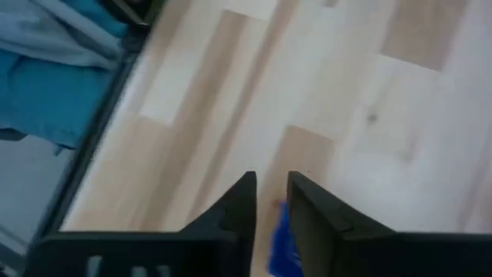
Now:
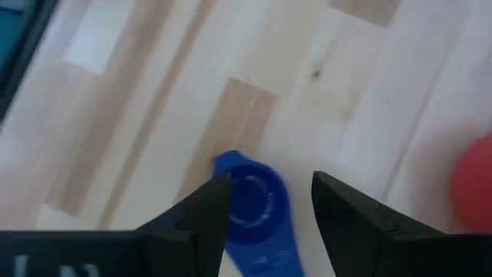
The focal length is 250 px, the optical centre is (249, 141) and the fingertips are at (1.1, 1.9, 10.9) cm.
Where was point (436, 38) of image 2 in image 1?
out of view
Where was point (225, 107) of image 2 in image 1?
[284, 152]
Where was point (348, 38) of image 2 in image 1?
[401, 83]
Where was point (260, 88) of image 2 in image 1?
[317, 133]
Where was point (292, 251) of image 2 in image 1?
out of view
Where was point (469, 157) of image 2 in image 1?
out of view
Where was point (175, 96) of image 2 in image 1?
[238, 144]
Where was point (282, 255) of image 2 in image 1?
out of view
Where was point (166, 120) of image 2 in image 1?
[230, 166]
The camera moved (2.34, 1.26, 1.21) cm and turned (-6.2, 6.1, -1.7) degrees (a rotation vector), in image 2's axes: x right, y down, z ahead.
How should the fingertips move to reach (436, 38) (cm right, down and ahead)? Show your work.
Match in image 1: out of view, so can't triangulate
Depth by eye ≈ 17.0 cm
Right of the camera = (x - centre x) · depth / focal length = (436 - 249) · 17.0 / 250 = 12.7 cm
Down from the camera = (y - centre y) · depth / focal length = (38 - 141) · 17.0 / 250 = -7.0 cm
Offset = (right, down, depth) - fingertips = (12.7, -7.0, 17.0) - (1.1, 1.9, 10.9) = (11.6, -8.9, 6.1) cm
Between the fingers? no
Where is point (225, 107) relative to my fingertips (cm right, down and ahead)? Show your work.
Match in image 1: (284, 152)
Lens distortion: small
Without the rotation = (284, 152) rotated by (6.2, -6.1, 1.7) degrees = (257, 126)
Shift in x = 257 - 225 = 32 px
Pixels from centre = 257 - 249 = 8 px
Depth = (focal length · move right - pixels from centre · move ahead) / shift = (250 · 2.34 - 8 · 1.21) / 32 = (585 - 9.68) / 32 = 575.32 / 32 = 18.0 cm
Right of the camera = (x - centre x) · depth / focal length = (225 - 249) · 18.0 / 250 = -1.7 cm
Down from the camera = (y - centre y) · depth / focal length = (107 - 141) · 18.0 / 250 = -2.4 cm
Offset = (right, down, depth) - fingertips = (-1.7, -2.4, 18.0) - (1.1, 1.9, 10.9) = (-2.8, -4.3, 7.1) cm
Between the fingers? no
